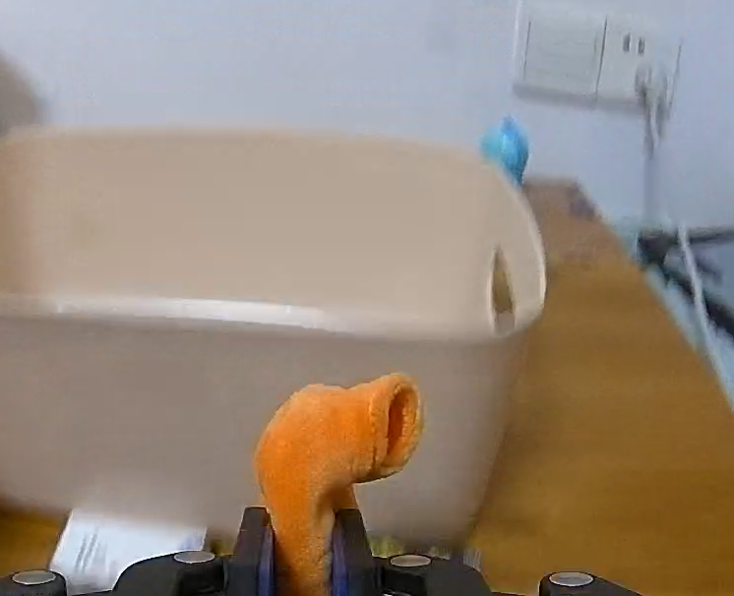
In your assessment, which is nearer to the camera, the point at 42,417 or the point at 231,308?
the point at 42,417

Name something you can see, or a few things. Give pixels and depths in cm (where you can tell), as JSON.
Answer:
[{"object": "orange cloth", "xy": [333, 454]}, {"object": "wall socket", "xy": [593, 56], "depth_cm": 67.8}]

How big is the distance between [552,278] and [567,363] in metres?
0.114

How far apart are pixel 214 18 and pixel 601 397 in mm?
488

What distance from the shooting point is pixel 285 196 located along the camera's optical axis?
414mm

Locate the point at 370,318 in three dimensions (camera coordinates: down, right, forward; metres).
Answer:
(0.012, 0.002, 0.438)

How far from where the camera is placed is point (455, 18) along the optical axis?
0.661 metres

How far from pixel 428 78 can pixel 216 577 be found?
25.59 inches

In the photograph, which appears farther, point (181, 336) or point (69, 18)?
point (69, 18)

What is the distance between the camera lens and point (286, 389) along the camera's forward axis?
23.6 cm

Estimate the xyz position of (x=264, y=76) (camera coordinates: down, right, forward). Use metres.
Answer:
(-0.214, -0.095, 0.681)

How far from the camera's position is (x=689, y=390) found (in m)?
0.418

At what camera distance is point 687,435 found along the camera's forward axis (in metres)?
0.379

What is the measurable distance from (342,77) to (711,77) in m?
0.386

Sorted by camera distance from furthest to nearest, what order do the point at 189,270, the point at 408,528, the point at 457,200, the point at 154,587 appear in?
the point at 189,270
the point at 457,200
the point at 408,528
the point at 154,587

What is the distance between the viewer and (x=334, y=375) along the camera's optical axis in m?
0.232

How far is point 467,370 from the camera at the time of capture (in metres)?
0.235

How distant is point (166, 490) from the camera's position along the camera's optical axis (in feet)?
0.873
